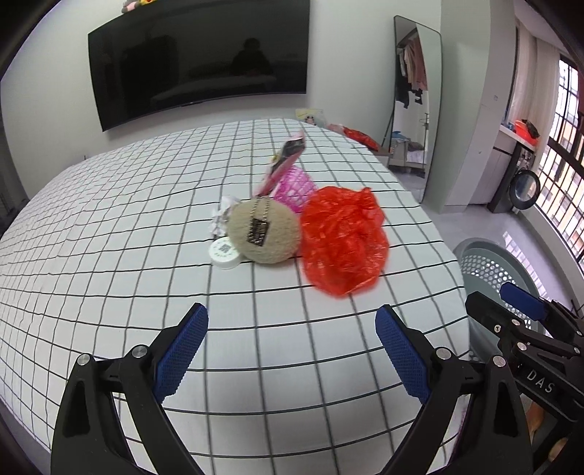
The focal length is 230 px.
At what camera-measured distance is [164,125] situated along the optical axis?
115.0 cm

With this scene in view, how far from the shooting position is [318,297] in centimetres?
21.2

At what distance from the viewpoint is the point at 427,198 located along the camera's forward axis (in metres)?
1.64

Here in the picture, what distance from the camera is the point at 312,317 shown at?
197mm

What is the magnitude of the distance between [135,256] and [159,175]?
0.721 ft

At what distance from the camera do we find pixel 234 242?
22.1 cm

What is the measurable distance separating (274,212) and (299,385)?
0.15 metres

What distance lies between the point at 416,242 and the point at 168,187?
0.41 meters

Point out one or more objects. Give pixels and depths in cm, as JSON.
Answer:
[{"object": "red plastic bag", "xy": [343, 239], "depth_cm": 17.6}, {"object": "bed", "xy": [128, 227], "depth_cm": 27.6}]

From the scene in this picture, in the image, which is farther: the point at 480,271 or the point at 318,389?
the point at 480,271

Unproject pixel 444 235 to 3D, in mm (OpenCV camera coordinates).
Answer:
(1108, -69, 1365)

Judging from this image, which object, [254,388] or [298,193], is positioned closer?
[254,388]

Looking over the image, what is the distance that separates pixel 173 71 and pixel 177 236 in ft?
4.23

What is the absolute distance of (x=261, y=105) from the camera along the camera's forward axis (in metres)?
1.21

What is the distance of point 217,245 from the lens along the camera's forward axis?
9.43 inches

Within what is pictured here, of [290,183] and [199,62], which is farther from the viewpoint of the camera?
[199,62]

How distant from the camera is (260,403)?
142 millimetres

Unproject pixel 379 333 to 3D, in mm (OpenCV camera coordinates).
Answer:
(46, 47, 104)
